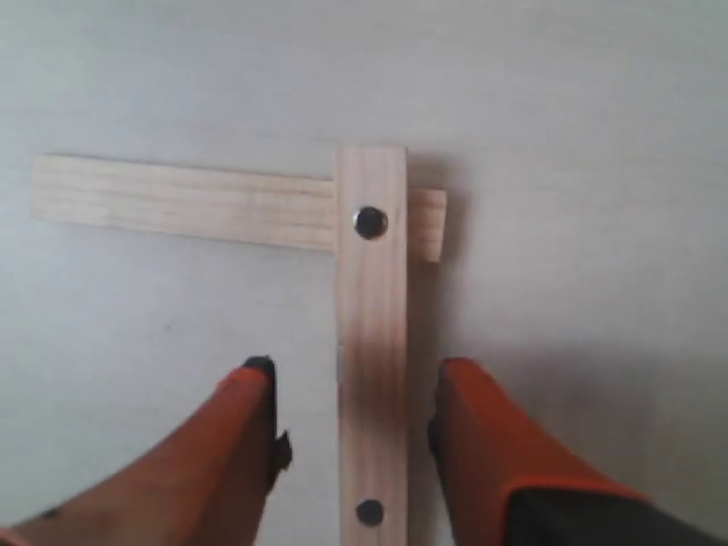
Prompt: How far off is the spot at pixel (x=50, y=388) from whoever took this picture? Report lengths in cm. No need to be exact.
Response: The estimated depth of the spot at pixel (x=50, y=388) from the camera is 16 cm.

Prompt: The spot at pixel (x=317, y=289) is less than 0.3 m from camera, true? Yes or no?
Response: yes

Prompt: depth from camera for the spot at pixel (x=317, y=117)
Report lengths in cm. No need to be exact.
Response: Measured from the camera, the spot at pixel (x=317, y=117) is 14 cm away.

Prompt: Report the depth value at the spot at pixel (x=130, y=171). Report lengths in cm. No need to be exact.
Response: From where the picture was taken, the spot at pixel (x=130, y=171) is about 14 cm away.

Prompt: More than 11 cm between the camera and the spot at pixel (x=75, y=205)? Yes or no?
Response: yes

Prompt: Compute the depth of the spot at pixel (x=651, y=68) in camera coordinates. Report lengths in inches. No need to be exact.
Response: The spot at pixel (x=651, y=68) lies at roughly 5 in from the camera.

